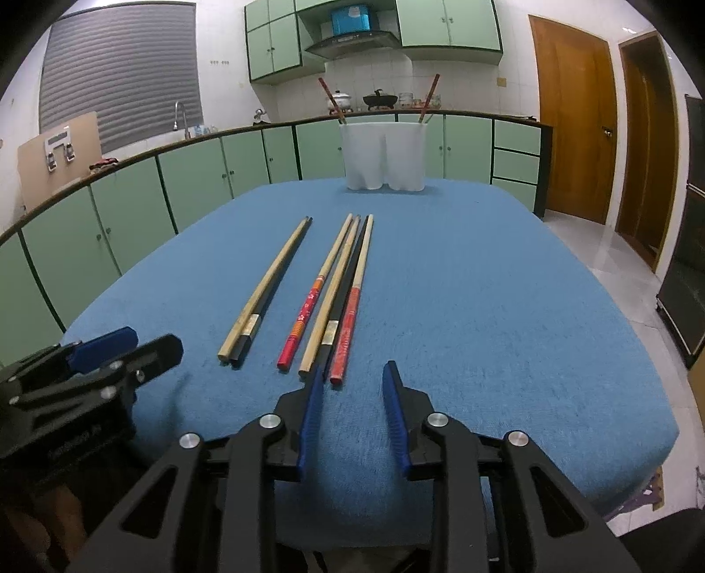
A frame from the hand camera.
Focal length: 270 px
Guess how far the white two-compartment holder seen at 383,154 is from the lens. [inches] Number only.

16.2

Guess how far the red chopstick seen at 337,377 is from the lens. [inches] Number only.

5.1

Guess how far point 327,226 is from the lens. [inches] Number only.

12.3

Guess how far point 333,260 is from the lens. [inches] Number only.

9.2

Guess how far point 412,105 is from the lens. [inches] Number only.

66.9

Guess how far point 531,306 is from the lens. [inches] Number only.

6.5

